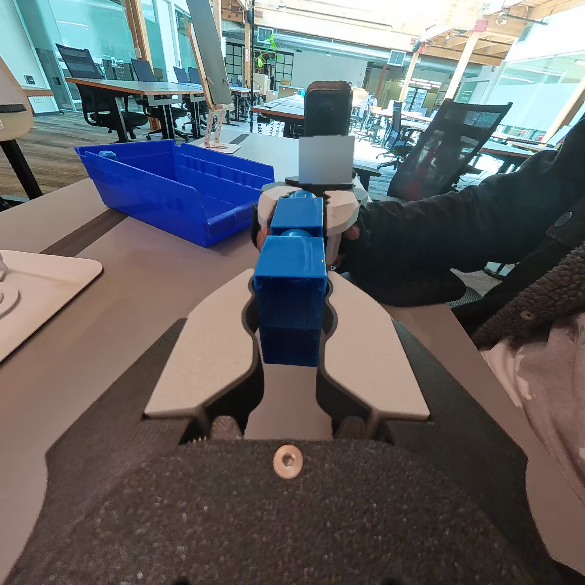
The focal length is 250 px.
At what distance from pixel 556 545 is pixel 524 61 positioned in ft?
26.00

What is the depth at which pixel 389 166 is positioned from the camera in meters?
4.47

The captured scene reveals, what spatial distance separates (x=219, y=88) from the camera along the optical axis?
3.276 feet

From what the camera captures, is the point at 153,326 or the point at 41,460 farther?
the point at 153,326

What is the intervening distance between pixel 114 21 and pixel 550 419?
24.518 feet

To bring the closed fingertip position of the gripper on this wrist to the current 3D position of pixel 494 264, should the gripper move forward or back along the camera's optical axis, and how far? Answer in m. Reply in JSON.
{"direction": "forward", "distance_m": 1.886}

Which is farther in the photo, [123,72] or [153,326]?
[123,72]

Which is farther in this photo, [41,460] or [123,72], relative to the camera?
[123,72]

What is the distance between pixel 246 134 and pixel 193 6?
2.329ft

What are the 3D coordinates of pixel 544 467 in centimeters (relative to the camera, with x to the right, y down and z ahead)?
(22.0, 15.2, 21.3)

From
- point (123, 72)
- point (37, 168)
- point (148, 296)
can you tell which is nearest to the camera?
point (148, 296)

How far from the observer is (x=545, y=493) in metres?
0.20

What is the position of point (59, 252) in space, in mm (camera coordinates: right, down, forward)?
(-344, -59, 362)

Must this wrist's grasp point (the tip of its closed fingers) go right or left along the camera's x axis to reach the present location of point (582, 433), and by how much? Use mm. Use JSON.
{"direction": "right", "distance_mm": 250}

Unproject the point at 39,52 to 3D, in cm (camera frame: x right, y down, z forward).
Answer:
(-432.9, -409.5, 419.4)

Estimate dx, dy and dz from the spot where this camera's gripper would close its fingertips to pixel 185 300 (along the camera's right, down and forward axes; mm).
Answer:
(-137, 19, 174)

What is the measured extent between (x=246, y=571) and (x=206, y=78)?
3.995 feet

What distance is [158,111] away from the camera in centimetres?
328.9

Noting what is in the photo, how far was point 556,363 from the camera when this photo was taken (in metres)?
0.25

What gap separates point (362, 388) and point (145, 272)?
1.211 ft

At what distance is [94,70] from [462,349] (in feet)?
14.26

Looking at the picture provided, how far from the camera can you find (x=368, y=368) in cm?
7.4

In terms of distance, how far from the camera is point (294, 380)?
0.25 meters

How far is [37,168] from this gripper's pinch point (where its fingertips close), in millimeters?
3723

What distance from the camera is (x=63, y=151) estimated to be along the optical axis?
300.9 centimetres

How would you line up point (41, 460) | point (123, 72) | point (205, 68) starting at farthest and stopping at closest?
point (123, 72) → point (205, 68) → point (41, 460)

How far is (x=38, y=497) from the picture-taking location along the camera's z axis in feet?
0.53
